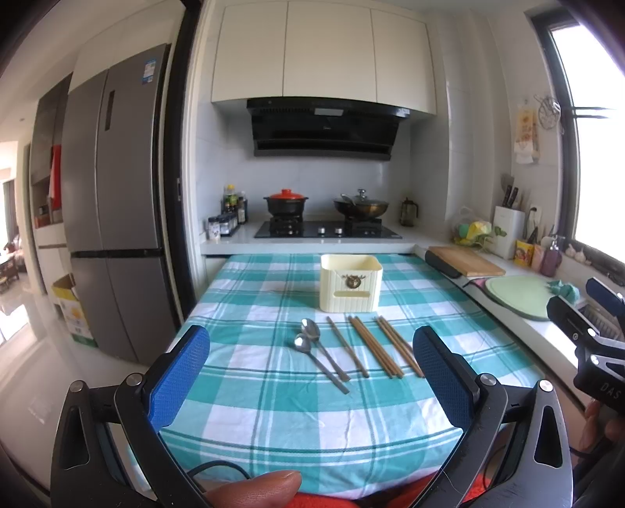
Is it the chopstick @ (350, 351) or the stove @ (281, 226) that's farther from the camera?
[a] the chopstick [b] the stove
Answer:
b
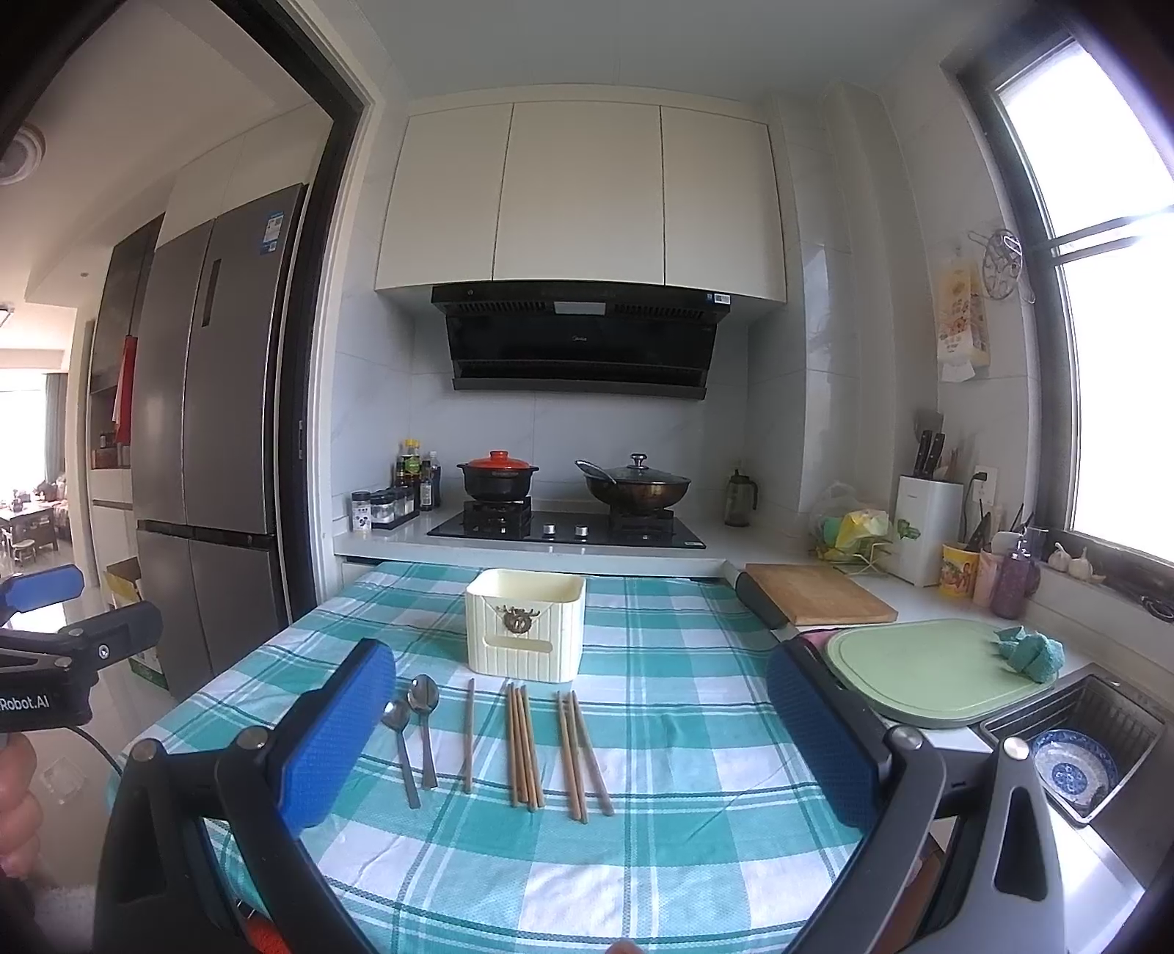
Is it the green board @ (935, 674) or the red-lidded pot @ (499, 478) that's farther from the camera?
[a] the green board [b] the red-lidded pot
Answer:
b
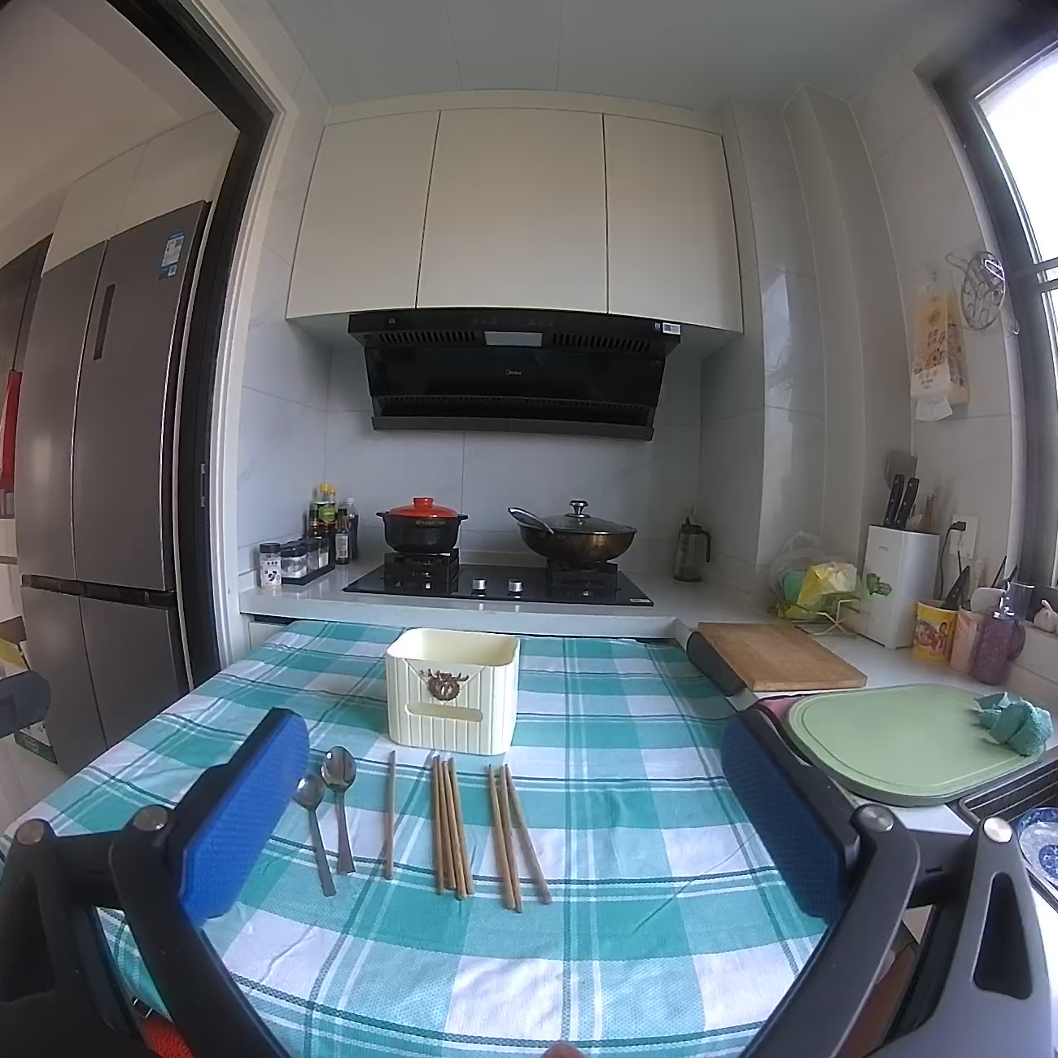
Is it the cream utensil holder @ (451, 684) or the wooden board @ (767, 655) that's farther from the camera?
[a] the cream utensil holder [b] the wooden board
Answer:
b
